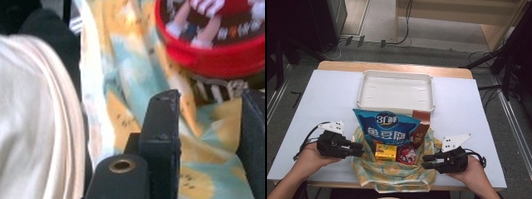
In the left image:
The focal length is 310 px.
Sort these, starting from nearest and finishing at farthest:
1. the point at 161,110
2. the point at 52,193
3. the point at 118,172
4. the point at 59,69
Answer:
the point at 118,172 → the point at 161,110 → the point at 52,193 → the point at 59,69

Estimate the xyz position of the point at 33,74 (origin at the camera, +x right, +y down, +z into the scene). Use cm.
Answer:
(-7.2, -1.9, 25.3)

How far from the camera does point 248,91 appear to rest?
0.108 meters

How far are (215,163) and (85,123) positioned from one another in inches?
5.85

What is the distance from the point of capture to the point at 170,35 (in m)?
0.123

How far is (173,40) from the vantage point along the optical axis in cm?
12.1

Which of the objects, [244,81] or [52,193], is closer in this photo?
[244,81]

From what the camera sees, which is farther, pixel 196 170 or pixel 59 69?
pixel 59 69

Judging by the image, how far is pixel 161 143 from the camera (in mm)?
74

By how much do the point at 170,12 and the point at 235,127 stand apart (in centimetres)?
5.6

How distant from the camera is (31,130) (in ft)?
0.716

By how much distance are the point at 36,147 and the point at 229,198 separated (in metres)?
0.145

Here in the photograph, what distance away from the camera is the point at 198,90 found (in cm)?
13.1

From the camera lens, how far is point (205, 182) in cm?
11.1

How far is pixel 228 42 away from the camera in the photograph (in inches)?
4.29

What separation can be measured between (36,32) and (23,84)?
13.3 cm

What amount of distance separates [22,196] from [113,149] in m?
0.077

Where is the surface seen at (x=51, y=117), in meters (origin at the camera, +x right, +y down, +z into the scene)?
(-0.055, 0.013, 0.233)

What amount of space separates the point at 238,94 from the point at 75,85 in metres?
0.166

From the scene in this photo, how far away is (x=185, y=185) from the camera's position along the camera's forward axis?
0.371 ft

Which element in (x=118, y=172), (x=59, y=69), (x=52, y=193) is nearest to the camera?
(x=118, y=172)

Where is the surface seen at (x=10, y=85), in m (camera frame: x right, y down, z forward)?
(-0.080, -0.009, 0.230)

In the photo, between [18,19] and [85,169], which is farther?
[18,19]
